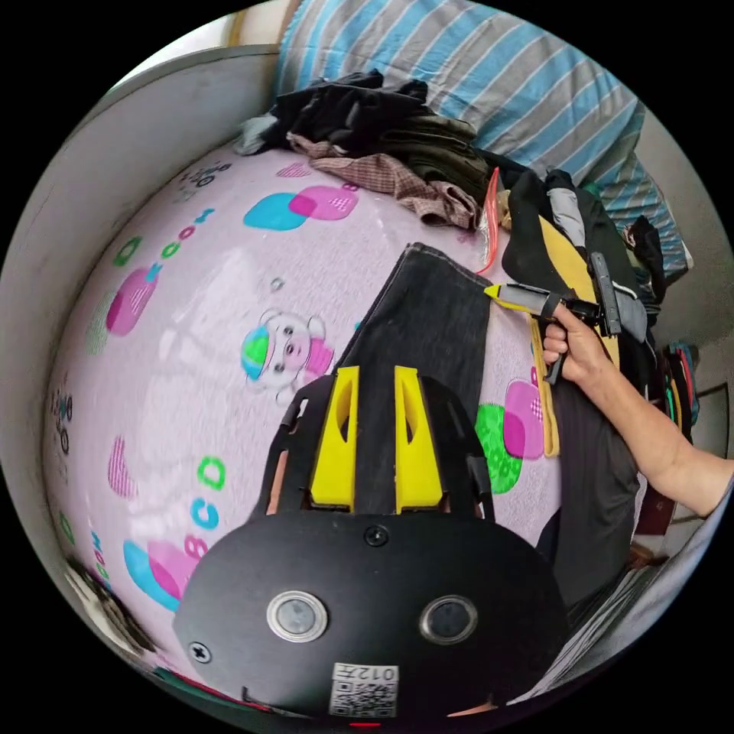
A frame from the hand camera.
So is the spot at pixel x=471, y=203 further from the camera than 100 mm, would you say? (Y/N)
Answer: Y
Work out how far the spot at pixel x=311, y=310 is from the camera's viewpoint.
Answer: 274 mm, roughly.
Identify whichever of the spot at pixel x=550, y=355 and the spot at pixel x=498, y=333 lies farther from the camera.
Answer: The spot at pixel x=498, y=333 is the farther one.
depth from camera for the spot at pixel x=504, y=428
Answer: Estimated at 284 mm.
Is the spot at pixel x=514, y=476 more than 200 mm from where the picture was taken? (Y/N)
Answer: Y
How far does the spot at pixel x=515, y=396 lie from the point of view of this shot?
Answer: It's about 303 mm away.
